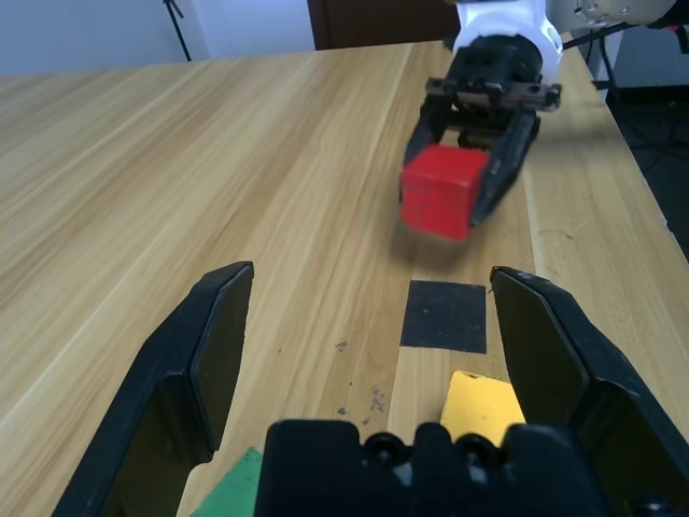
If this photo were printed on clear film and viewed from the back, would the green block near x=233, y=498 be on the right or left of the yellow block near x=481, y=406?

Right

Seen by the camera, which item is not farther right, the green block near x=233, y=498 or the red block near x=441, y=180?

The green block

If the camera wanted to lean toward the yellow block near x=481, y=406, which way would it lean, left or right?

Right

